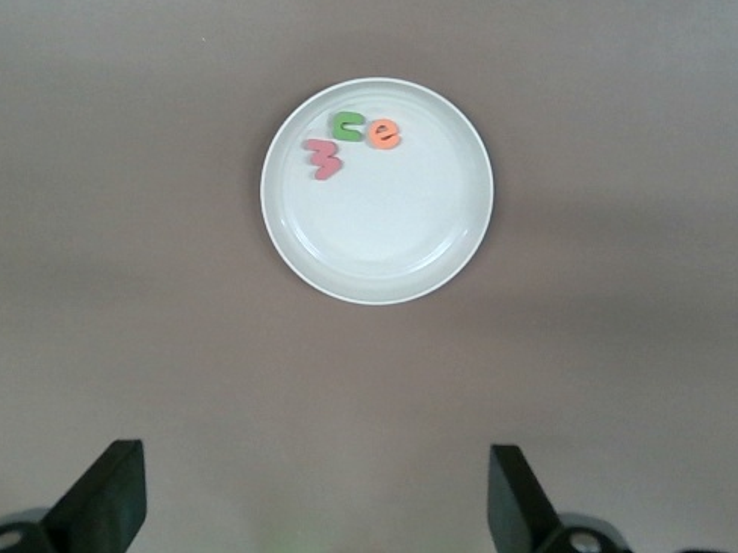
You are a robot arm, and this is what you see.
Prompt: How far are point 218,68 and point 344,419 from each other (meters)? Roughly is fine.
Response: ~0.36m

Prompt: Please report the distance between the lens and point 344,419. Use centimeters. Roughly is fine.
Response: ~60cm

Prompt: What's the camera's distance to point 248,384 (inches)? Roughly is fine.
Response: ~23in

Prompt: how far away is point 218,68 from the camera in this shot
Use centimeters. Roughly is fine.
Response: ~48cm

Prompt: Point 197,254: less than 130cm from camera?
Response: yes

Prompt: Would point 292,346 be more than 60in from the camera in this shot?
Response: no

